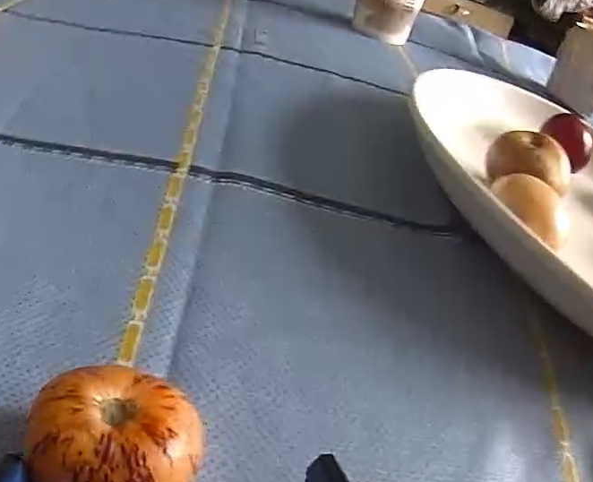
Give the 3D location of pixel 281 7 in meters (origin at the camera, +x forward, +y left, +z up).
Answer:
(0.492, 0.004, 0.221)

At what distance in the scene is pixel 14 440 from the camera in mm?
121

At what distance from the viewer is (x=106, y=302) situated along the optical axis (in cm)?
16.5

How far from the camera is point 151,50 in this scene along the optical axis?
33.0 cm

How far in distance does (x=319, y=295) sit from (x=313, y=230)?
36mm

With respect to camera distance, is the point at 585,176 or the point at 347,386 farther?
the point at 585,176

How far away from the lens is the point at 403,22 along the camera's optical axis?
48.1 cm

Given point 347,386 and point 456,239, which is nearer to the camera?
point 347,386

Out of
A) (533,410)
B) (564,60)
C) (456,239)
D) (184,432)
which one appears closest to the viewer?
(184,432)

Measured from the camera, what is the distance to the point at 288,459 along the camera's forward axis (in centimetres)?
14.3

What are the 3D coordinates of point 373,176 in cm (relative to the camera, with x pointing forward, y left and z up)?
(27.4, -3.9, 3.2)

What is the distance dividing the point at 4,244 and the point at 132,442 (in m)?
0.102

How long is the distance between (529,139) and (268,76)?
0.533 ft

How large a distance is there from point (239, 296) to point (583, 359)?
0.155m

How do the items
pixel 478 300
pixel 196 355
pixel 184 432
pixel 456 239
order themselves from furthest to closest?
pixel 456 239 > pixel 478 300 > pixel 196 355 > pixel 184 432

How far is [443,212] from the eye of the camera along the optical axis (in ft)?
0.876

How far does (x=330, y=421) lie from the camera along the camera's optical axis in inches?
6.18

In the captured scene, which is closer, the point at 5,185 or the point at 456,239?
the point at 5,185

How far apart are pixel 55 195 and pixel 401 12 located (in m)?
0.387

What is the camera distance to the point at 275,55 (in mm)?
375

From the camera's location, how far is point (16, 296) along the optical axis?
0.155 meters

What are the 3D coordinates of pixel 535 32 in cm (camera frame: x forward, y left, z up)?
(133.9, -67.4, 57.8)

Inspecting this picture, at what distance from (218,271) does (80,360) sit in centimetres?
6.1
